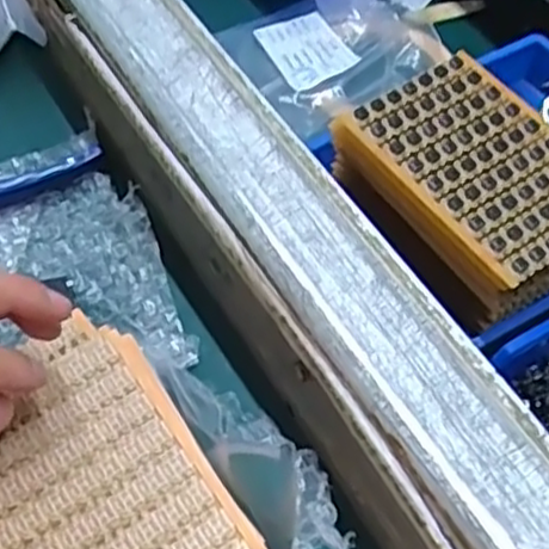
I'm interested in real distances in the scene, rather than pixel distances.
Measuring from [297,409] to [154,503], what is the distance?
7.1 centimetres

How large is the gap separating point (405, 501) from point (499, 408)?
0.046 metres

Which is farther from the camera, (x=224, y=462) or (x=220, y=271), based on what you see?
(x=220, y=271)

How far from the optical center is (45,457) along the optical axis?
1.047ft

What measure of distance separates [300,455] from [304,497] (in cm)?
1.6

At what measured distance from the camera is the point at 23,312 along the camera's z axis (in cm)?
29.0

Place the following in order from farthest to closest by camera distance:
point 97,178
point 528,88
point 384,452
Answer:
point 528,88
point 97,178
point 384,452

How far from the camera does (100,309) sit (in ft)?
1.215

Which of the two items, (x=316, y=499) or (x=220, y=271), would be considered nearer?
(x=316, y=499)

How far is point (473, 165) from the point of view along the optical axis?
401 mm

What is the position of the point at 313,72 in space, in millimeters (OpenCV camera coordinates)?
(26, -134, 541)

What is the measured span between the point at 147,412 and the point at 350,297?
94mm

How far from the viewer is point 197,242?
0.370m

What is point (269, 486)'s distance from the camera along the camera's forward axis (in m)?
0.315

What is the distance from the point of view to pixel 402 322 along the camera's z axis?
30.4 centimetres

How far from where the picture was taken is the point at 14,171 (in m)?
0.420

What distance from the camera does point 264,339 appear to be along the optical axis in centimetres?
35.8

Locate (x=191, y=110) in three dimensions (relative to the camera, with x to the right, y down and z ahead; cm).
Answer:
(-3.7, -7.3, 36.3)

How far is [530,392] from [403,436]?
4.54 inches

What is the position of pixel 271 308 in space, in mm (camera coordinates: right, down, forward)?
(-1, 13, 317)

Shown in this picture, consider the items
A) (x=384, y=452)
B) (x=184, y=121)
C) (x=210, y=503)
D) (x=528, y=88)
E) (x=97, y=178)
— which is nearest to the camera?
(x=384, y=452)

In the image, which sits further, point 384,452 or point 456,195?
point 456,195

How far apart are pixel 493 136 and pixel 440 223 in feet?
0.196
